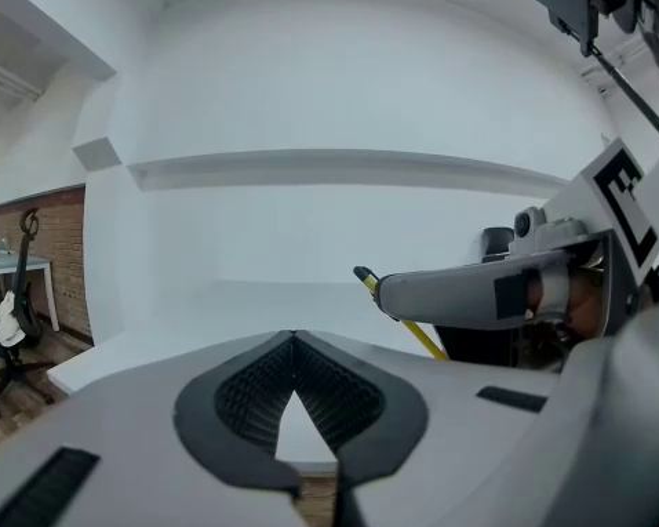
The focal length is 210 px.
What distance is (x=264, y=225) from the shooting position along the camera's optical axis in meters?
1.091

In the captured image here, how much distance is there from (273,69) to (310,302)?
1.251 metres

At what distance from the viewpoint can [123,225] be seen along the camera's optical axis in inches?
33.89

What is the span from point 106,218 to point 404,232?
5.928 feet

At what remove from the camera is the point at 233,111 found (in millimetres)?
840

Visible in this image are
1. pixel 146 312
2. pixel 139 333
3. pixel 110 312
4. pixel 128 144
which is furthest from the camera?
pixel 146 312

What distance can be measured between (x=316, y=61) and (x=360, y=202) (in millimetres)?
858

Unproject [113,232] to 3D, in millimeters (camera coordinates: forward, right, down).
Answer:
(826, -1268, -139)

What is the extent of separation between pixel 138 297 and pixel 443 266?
1.938 meters

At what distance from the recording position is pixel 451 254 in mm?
1217

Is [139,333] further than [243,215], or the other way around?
[243,215]

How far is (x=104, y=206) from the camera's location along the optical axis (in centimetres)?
79.2

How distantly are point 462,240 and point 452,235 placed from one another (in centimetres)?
8.1

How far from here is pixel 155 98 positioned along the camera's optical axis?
75.1 centimetres

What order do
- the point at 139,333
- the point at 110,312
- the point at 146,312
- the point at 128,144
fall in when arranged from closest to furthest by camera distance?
the point at 139,333, the point at 128,144, the point at 110,312, the point at 146,312

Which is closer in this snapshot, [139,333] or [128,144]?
[139,333]

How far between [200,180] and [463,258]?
1.677m

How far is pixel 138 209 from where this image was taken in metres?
0.958

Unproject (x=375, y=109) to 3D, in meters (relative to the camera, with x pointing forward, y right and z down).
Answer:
(0.916, 0.273, -0.789)

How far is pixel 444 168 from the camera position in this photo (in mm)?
1133

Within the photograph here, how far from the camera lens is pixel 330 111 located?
895 millimetres

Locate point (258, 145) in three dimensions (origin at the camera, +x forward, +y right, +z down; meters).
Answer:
(0.883, -0.341, -0.586)
